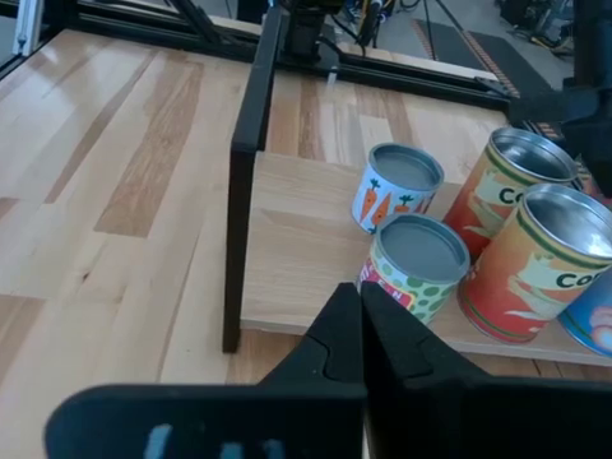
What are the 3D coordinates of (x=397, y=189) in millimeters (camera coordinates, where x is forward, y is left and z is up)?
(322, -71, 31)

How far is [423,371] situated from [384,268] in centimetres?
20.3

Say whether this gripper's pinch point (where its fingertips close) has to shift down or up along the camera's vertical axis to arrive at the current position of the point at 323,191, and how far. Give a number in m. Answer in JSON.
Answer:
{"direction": "up", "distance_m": 0.054}

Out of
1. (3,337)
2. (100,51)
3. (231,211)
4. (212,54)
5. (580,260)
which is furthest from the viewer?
(212,54)

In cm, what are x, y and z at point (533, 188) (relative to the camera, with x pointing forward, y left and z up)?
(27.5, -15.2, 2.8)

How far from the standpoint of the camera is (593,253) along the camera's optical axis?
0.242 meters

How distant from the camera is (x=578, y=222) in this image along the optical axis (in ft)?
0.850

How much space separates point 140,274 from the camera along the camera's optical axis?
0.340 m

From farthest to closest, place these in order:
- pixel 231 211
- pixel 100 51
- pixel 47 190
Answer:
1. pixel 100 51
2. pixel 47 190
3. pixel 231 211

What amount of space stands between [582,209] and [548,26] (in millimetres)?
4956

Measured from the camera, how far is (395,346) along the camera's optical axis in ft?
0.235

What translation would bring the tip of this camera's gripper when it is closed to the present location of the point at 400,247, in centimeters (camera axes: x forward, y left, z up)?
(17.1, -5.2, 0.7)

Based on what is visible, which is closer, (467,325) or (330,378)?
(330,378)

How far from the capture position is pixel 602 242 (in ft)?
0.817

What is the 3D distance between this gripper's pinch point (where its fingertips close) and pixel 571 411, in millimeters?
74

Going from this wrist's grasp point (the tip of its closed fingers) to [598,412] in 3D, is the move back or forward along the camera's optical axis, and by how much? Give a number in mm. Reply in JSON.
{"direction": "back", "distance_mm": 73}

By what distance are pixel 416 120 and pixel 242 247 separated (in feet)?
1.608

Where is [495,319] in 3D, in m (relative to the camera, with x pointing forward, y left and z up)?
(0.293, -0.135, -0.064)

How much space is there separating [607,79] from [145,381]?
1.288 feet

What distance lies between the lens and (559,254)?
24.6 centimetres

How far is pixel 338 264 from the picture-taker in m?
0.329

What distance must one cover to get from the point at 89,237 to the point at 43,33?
420 millimetres

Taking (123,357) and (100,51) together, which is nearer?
(123,357)

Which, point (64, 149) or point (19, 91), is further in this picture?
point (19, 91)

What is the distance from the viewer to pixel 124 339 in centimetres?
29.7

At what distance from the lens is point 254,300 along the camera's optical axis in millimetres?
288

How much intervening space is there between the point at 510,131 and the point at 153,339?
31.9 cm
